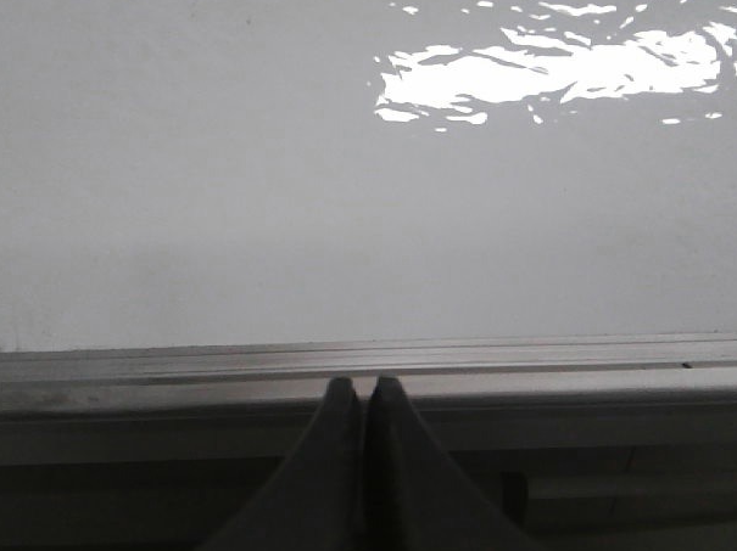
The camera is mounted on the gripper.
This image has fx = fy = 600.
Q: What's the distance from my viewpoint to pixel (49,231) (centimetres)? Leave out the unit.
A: 19.1
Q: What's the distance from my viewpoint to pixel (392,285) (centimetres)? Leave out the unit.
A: 19.0
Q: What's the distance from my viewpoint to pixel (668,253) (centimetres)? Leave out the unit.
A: 19.2
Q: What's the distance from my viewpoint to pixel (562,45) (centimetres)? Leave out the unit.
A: 20.4
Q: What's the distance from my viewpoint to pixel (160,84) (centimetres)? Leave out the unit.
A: 19.8
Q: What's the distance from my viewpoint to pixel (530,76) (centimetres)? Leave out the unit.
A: 20.1
